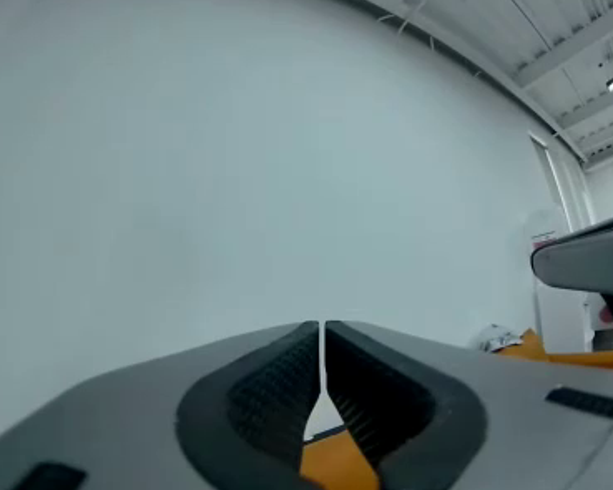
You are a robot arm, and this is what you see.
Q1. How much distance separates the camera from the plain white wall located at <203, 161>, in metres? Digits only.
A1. 0.614

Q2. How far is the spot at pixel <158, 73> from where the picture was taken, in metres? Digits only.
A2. 0.576

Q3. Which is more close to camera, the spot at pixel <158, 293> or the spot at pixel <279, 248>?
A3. spot at pixel <158, 293>

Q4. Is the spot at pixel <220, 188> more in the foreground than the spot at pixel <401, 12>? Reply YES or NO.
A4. YES

